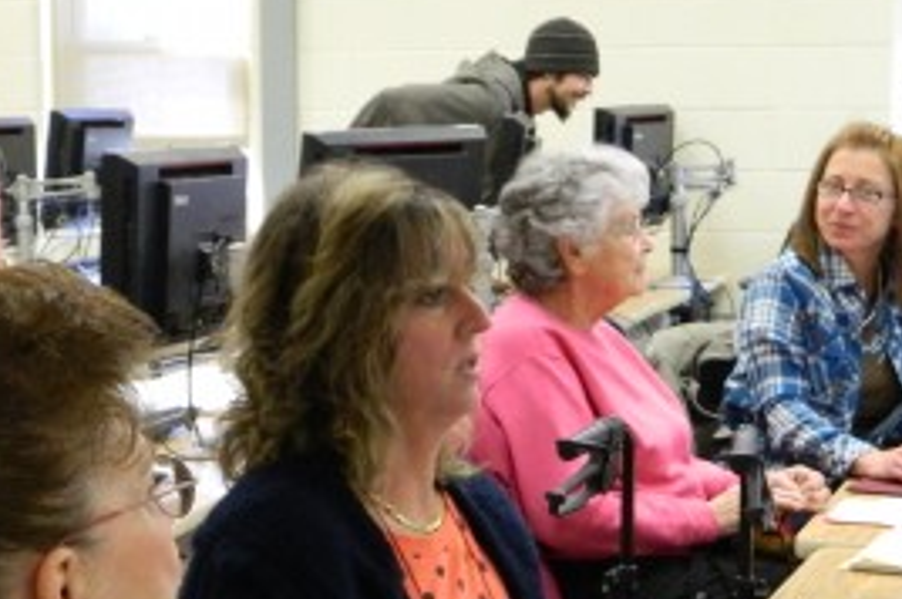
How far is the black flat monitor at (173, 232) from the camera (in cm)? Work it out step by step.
Edge pixels: (174, 147), (174, 340)
True size ≈ 38.8 cm
Size in the image = 340 - 147 = 193 px
Focal length ≈ 2190 px
Distance from the camera = focal length * true size / size in the image = 2190 * 38.8 / 193 = 440.3 cm
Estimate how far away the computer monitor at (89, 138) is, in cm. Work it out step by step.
Edge pixels: (46, 140), (132, 140)
True size ≈ 26.7 cm
Size in the image = 132 - 46 = 86 px
Distance from the camera = focal length * true size / size in the image = 2190 * 26.7 / 86 = 679.9 cm
